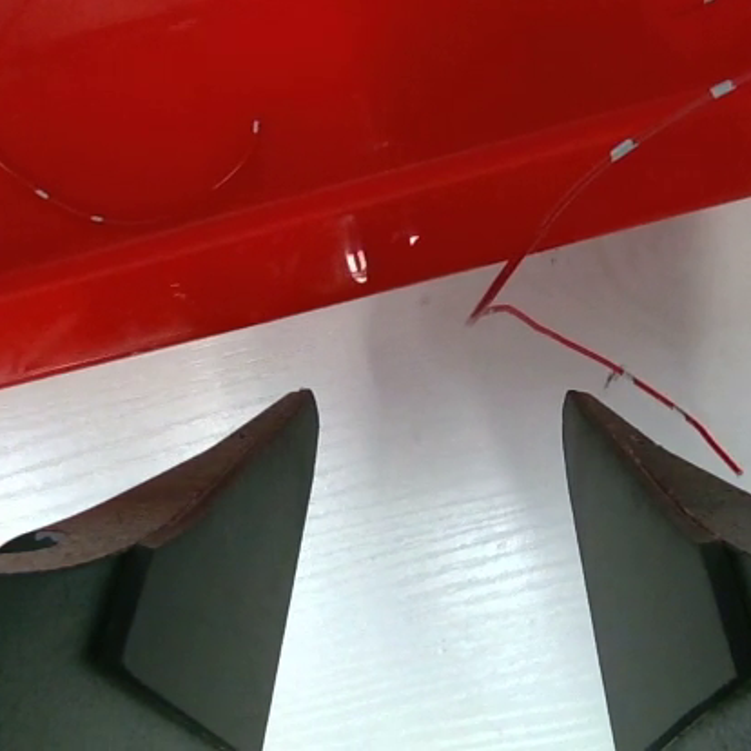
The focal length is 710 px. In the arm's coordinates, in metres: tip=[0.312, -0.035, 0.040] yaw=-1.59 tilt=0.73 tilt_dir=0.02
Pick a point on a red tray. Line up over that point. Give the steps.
Red tray: at (436, 51)
Going straight down, the gripper lands at: (419, 381)
Error right in the picture ≈ 0.004 m
Error up in the picture ≈ 0.080 m
Picture right, in the arm's axes = (cos(yaw), sin(yaw)) = (cos(-1.59), sin(-1.59)) = (-0.019, -1.000)
Picture up, in the arm's axes = (-sin(yaw), cos(yaw)) = (1.000, -0.019)
Move = error right × picture right + error up × picture up = 0.004 × (-0.019, -1.000) + 0.080 × (1.000, -0.019) = (0.080, -0.006) m
New position = tip + move = (0.312, -0.035) + (0.080, -0.006) = (0.392, -0.041) m
Distance to move = √(0.080² + (-0.006)²) = 0.080 m
Lined up to begin with (within 0.02 m)? 0.080 ≥ 0.02, so no
